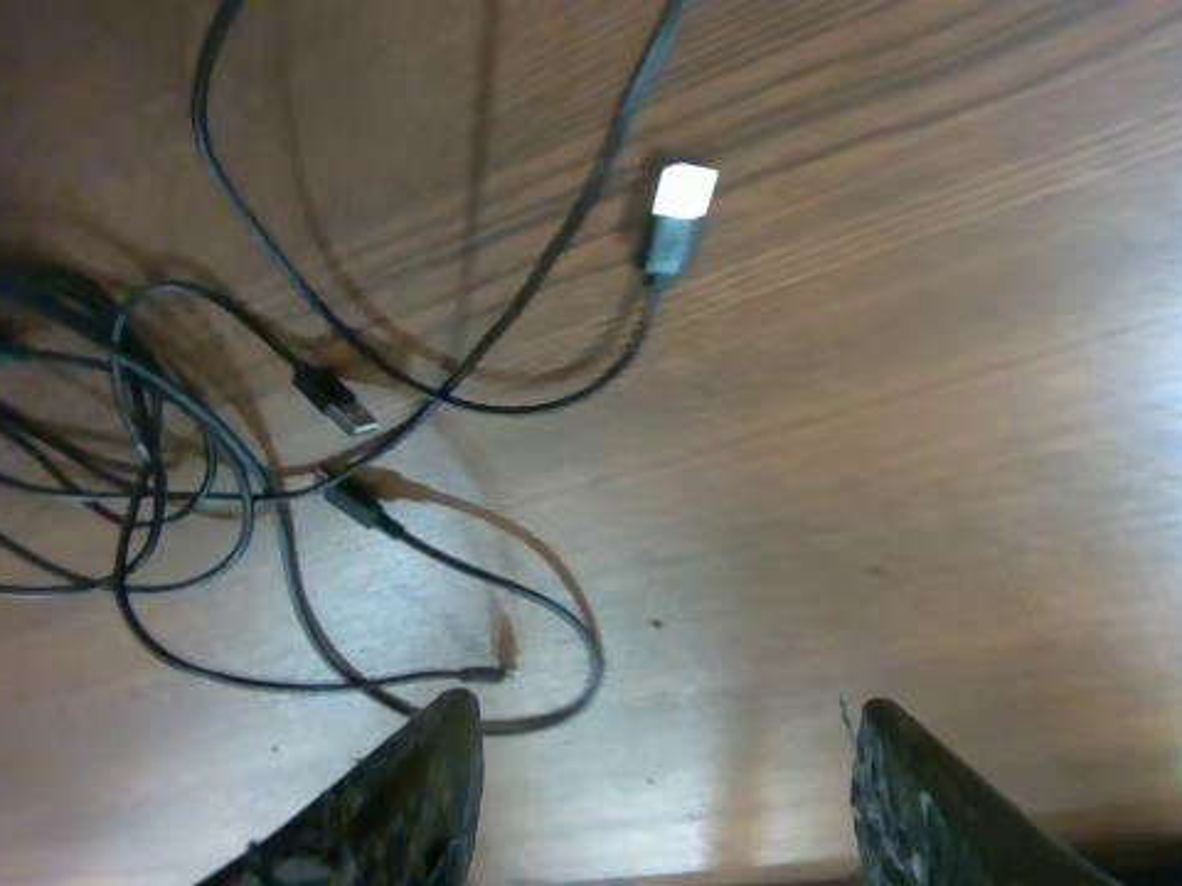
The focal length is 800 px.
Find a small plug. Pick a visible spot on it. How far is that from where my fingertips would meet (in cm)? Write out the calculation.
Where the fingertips would meet: at (673, 733), depth ≈ 9.5 cm
Small plug: at (318, 382), depth ≈ 27.8 cm
Forward = object depth - fingertip depth = 27.8 - 9.5 = 18.3 cm
Right of the fingertips ≈ -12.4 cm
Down from the fingertips ≈ -5.5 cm
Total distance = √(forward² + right² + down²) = √(18.3² + (-12.4)² + (-5.5)²) = 22.8 cm
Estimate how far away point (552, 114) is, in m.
0.219
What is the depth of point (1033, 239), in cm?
21.2
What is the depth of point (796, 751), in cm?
33.8
